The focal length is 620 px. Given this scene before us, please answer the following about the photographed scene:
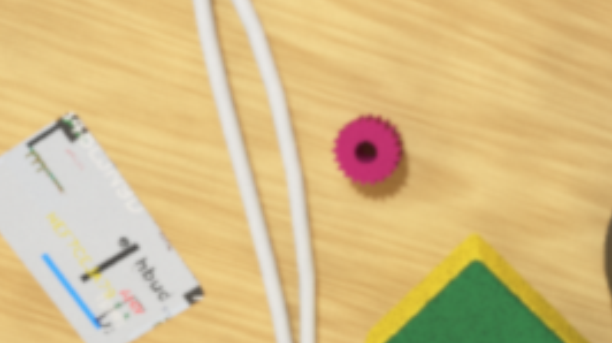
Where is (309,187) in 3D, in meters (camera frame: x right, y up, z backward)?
(0.003, -0.006, -0.244)

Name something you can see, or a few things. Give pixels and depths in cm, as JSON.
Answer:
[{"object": "gear", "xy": [360, 159], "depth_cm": 22.4}, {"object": "card", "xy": [83, 235], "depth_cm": 27.0}]

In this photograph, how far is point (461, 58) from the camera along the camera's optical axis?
221 mm

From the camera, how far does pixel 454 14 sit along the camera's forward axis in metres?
0.219

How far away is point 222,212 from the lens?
0.837 feet

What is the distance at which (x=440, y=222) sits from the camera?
234 millimetres

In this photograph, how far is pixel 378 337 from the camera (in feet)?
0.743

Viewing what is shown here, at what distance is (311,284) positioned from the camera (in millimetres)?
246

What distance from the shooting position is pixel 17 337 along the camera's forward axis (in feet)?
0.940

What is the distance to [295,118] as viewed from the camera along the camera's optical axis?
0.241m
